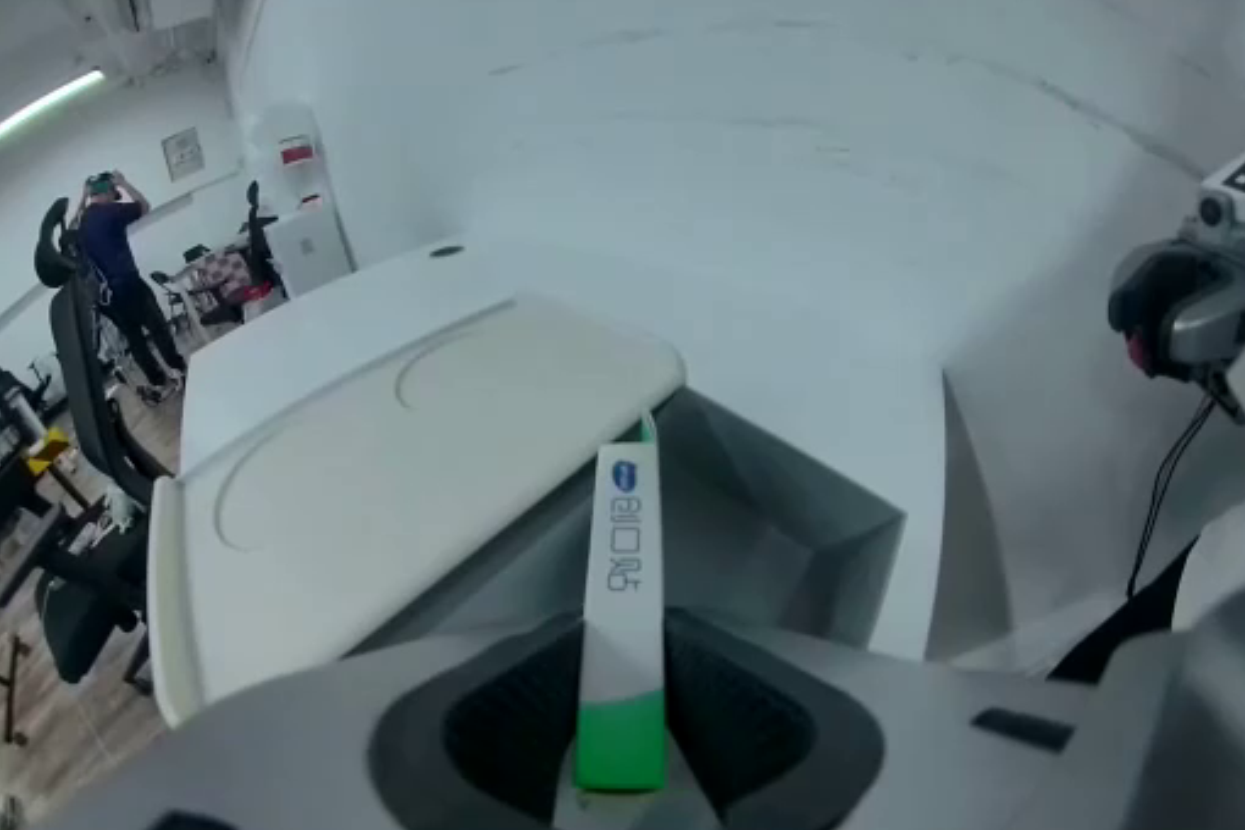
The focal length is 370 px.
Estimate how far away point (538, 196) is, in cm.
55.7
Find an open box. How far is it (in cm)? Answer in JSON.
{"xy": [789, 528], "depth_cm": 18.0}
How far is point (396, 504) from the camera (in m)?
0.118
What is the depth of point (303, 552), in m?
0.101
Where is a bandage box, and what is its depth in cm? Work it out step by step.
Position in the image: (623, 616)
Endpoints: (583, 601), (661, 604)
Size in the image = √((661 − 583)² + (604 − 601)²) = 78 px
Actual size ≈ 2.2 cm
Depth = focal length × actual size / size in the image = 370 × 2.2 / 78 = 10.4 cm
